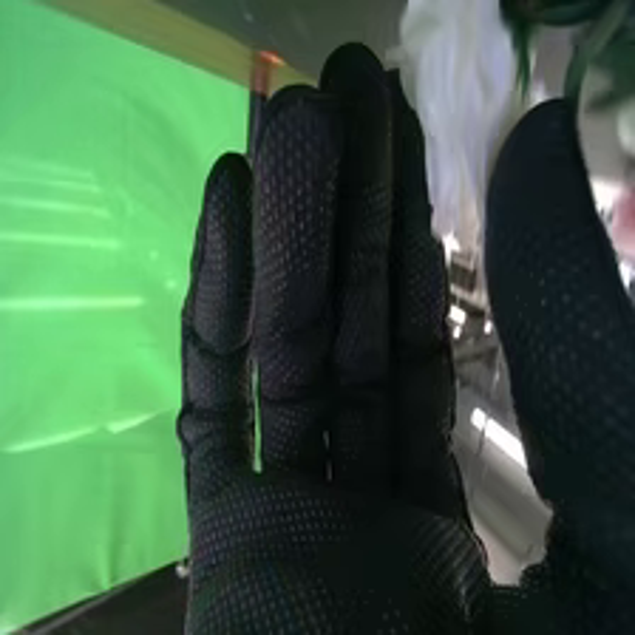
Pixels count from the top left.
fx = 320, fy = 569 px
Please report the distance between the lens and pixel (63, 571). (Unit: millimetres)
1091 mm
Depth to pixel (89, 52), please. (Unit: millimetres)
877 mm
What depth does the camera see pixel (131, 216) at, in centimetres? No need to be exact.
102 cm
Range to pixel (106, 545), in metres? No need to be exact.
1.16 m
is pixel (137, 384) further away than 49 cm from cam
Yes
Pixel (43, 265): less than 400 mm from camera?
No
